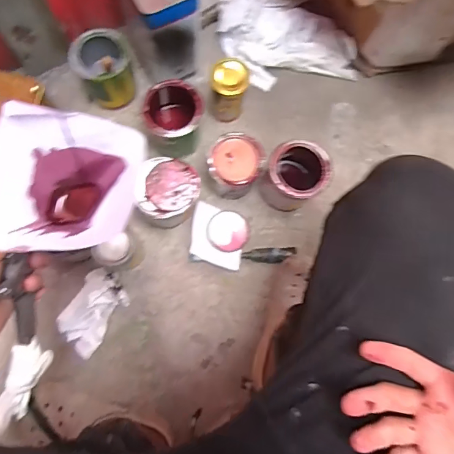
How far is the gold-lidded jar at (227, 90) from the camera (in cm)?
76.2
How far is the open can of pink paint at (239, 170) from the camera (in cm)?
74.4
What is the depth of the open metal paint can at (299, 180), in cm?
73.5
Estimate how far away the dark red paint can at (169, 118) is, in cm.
75.3
